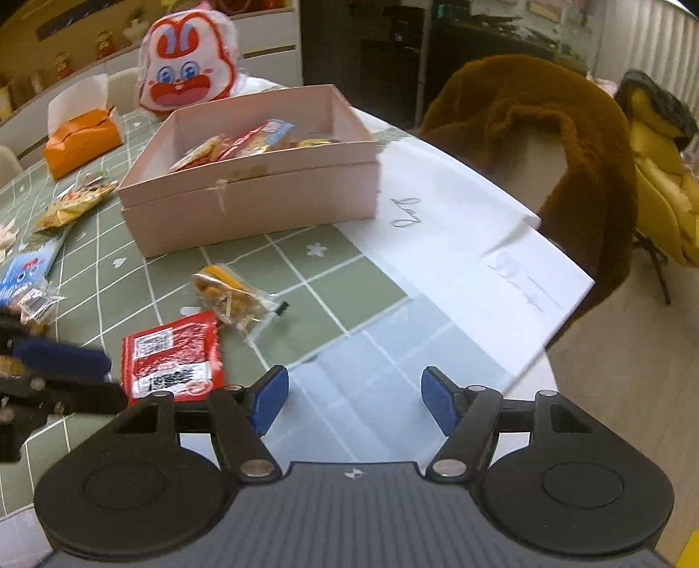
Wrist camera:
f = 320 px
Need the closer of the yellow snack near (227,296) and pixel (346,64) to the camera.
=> Going with the yellow snack near (227,296).
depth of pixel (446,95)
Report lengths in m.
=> Roughly 0.600 meters from the viewpoint.
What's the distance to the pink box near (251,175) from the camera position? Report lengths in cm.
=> Its depth is about 20.8 centimeters.
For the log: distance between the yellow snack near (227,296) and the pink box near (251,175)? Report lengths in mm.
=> approx 86 millimeters
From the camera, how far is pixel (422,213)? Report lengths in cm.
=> The depth is 26.8 centimeters.
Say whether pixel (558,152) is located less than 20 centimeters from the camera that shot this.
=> no
